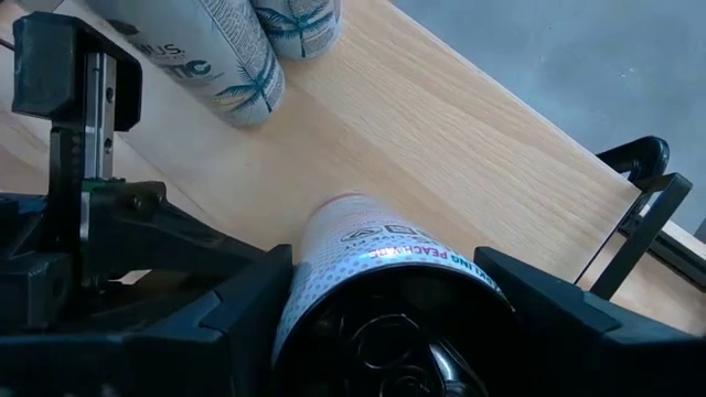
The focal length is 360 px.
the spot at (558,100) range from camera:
49.0 inches.
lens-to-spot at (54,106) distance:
4.6 inches.
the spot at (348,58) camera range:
9.8 inches.
